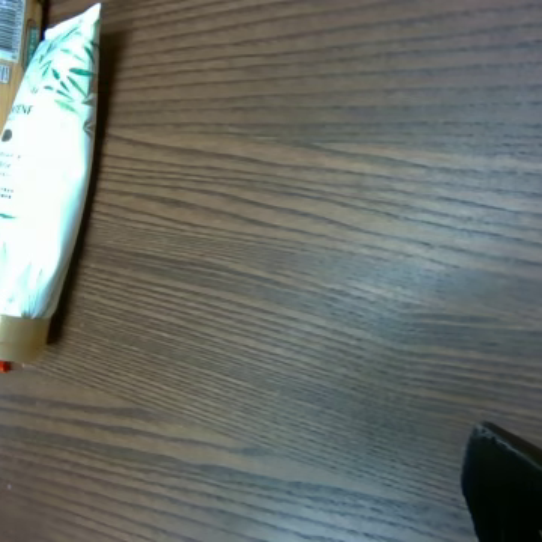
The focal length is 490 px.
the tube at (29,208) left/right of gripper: left
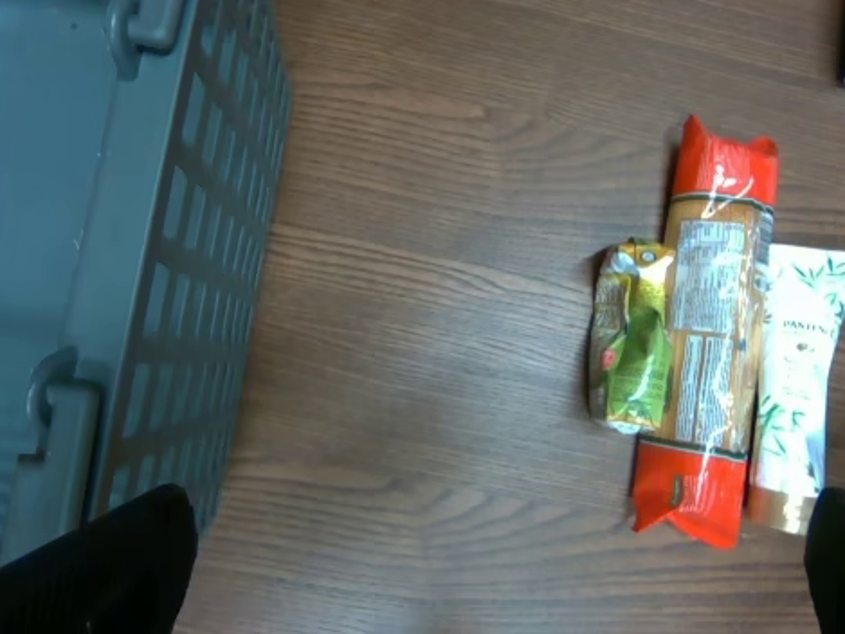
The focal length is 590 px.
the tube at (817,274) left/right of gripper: right
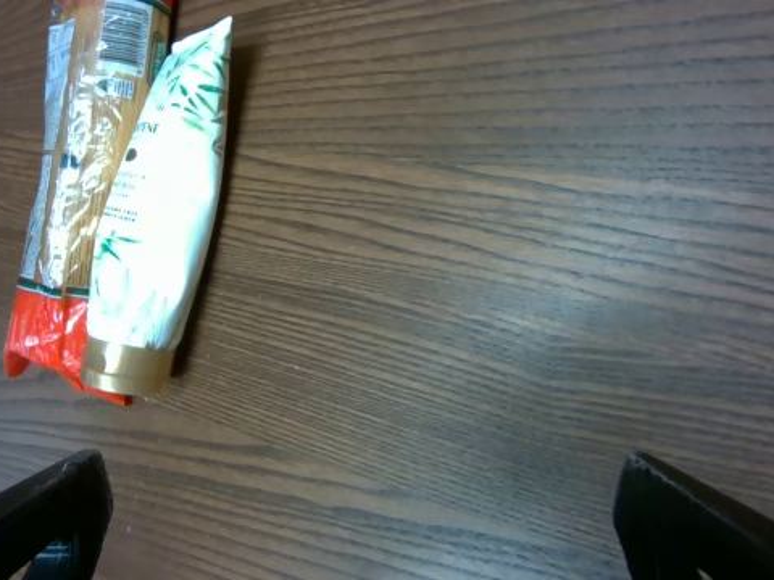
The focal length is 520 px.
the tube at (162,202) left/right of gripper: left
